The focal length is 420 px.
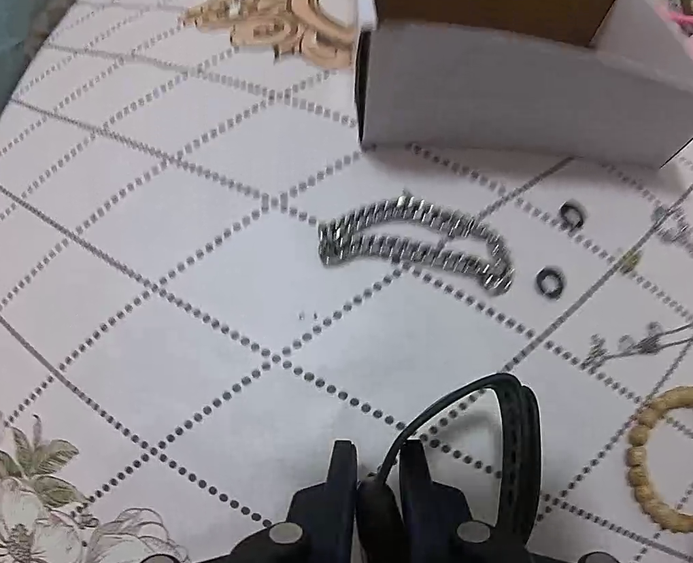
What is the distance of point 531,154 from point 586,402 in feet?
0.408

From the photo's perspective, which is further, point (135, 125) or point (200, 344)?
point (135, 125)

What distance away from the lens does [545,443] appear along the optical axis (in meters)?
0.144

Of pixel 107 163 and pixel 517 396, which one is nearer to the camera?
pixel 517 396

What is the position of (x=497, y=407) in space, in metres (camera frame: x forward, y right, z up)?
(0.150, 0.059, -0.048)

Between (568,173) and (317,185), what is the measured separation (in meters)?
0.127

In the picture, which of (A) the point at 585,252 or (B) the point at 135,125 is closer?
(A) the point at 585,252

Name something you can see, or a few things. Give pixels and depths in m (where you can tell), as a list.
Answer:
- open white cardboard box (508, 92): 0.154 m
- chunky silver chain (413, 245)
- black watch (382, 534): 0.091 m
- worktop (134, 289): 0.167 m
- perforated strap (521, 459): 0.101 m
- pendant (664, 337): 0.160 m

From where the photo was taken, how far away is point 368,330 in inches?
6.32

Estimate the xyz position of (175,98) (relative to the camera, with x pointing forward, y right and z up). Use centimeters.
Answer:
(20.7, -9.7, 10.6)

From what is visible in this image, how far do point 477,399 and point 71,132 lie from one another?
0.265 meters

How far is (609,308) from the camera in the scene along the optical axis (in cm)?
16.5

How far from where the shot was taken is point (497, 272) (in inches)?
6.66

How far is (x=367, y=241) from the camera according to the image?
0.567ft

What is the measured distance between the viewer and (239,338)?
0.159 m

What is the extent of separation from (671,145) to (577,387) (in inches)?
5.86

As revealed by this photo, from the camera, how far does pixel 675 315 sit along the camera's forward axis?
0.164 m

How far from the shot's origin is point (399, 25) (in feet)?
0.409
